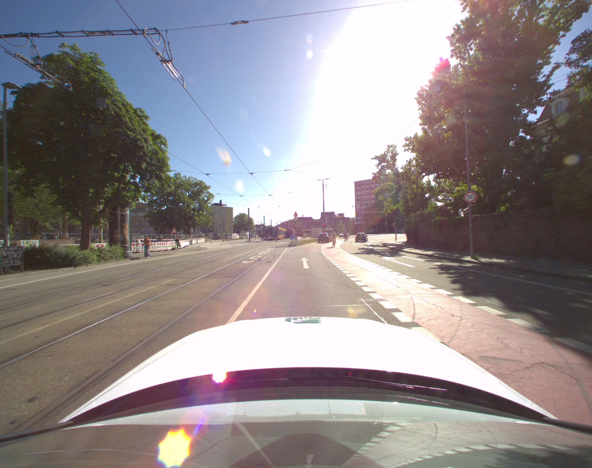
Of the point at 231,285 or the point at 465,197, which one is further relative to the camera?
the point at 465,197

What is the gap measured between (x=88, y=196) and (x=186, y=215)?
178 feet

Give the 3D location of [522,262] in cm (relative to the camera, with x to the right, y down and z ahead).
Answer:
(994, 130, 992)

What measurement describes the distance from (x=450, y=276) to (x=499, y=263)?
14.7ft

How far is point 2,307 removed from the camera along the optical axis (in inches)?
200

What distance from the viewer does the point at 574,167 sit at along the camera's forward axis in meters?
9.33

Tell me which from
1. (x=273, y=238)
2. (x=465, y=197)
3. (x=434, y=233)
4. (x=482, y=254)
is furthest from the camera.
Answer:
(x=273, y=238)

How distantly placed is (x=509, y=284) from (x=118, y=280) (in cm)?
1262

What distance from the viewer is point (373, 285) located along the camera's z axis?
6346 mm

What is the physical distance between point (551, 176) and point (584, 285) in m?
6.05

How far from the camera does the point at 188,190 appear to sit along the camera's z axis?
230ft

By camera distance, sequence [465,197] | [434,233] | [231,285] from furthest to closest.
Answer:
[434,233] > [465,197] > [231,285]

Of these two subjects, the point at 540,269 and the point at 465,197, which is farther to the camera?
the point at 465,197

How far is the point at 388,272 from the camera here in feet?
27.5

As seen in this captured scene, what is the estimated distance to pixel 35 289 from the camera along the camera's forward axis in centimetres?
700

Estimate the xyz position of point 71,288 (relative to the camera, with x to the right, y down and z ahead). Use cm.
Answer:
(-708, 170, 687)

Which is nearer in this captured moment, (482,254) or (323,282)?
(323,282)

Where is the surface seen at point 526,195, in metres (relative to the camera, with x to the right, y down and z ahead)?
(12.82, -2.09, 12.53)

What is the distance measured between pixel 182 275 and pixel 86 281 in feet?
10.6

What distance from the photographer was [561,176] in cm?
953

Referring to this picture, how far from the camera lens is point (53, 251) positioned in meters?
12.3

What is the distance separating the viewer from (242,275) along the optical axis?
27.9 ft

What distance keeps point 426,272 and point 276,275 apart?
5.65 metres
